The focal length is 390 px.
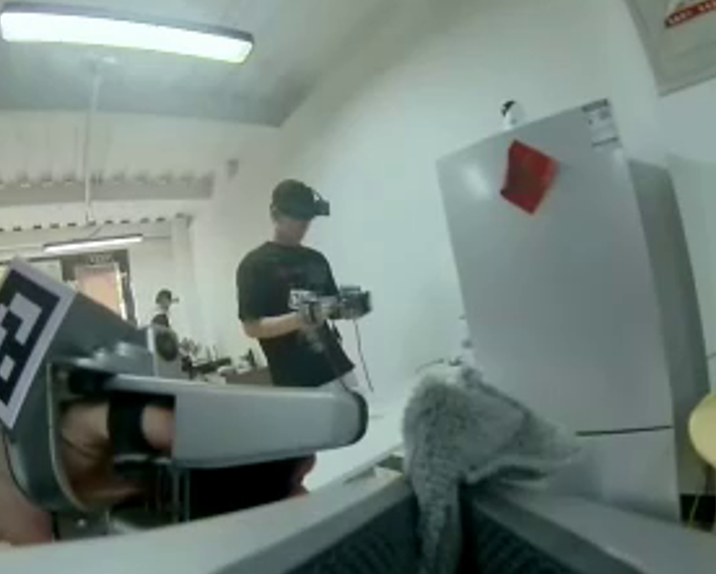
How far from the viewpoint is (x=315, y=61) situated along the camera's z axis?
272.2 cm

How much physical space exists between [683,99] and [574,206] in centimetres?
56.0

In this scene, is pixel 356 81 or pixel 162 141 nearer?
pixel 356 81

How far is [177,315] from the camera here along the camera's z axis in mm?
5051

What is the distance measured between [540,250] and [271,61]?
8.433 ft

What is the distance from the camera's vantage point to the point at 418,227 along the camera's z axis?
2.124 meters

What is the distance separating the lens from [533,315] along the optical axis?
3.253ft

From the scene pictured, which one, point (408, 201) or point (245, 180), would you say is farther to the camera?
point (245, 180)

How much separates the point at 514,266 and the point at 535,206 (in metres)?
0.175

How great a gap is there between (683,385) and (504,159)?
0.838 m

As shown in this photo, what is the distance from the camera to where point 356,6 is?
2.188 metres

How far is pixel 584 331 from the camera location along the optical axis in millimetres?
898

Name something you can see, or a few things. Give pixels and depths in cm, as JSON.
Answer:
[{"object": "grey cloth", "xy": [465, 429], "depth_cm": 9.8}]

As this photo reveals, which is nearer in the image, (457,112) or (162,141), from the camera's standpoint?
(457,112)

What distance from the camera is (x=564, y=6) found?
4.005 feet

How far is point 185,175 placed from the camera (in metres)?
4.422

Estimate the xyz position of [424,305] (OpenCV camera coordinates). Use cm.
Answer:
(36.6, 10.3, 216.6)

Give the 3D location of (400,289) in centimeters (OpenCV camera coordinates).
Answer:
(25.0, 1.6, 230.8)
